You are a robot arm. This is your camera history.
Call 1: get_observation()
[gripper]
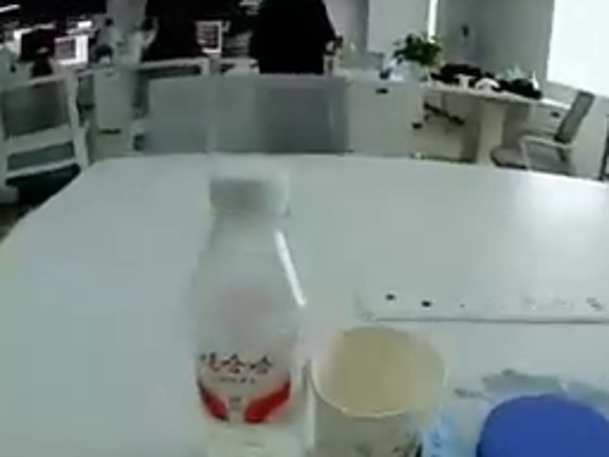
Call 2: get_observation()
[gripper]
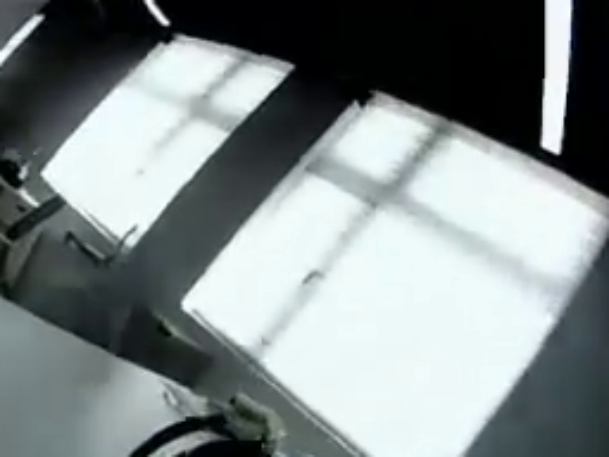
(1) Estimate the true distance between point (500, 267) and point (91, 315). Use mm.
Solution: 1897 mm
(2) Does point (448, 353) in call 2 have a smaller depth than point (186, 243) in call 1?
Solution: nope
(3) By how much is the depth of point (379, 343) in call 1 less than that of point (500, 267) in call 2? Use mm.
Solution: 2132 mm
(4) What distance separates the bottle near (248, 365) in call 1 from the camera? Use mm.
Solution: 202 mm
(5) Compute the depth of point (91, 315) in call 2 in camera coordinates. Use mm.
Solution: 1451 mm
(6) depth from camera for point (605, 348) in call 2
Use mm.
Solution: 1940 mm
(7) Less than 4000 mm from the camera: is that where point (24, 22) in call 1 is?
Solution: yep
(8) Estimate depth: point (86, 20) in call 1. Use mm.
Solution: 3084 mm
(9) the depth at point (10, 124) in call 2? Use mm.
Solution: 4818 mm
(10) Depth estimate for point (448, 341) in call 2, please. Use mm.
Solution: 2282 mm
